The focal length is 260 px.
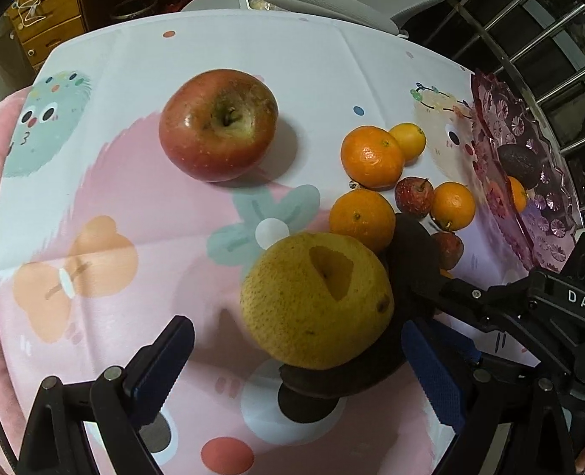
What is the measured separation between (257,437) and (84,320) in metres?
0.129

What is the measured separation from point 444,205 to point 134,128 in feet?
0.765

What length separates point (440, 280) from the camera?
126 millimetres

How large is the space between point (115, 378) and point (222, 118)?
11.8 centimetres

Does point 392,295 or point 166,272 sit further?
point 166,272

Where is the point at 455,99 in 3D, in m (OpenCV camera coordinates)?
(0.218, -0.190, 0.267)

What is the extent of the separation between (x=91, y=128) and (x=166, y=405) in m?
0.197

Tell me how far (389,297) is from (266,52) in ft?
0.735

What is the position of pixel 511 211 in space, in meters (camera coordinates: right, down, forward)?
(0.162, -0.021, 0.144)

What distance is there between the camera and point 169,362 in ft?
0.275

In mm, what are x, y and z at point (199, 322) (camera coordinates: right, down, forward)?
(-53, 48, 136)

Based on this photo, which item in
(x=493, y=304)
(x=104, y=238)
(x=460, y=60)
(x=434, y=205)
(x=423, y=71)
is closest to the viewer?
(x=493, y=304)

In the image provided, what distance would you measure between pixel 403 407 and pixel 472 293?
114mm

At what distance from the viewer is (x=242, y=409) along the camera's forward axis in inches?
5.11

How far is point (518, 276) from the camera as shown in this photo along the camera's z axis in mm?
227

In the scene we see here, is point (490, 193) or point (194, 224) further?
point (490, 193)

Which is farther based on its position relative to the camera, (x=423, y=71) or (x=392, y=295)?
(x=423, y=71)

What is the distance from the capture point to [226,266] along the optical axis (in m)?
0.148

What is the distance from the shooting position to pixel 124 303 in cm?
12.6

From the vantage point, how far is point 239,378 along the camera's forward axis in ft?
0.441

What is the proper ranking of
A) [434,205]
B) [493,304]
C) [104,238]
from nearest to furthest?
1. [493,304]
2. [104,238]
3. [434,205]

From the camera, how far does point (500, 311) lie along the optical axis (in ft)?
0.303

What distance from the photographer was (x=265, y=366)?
0.460 feet
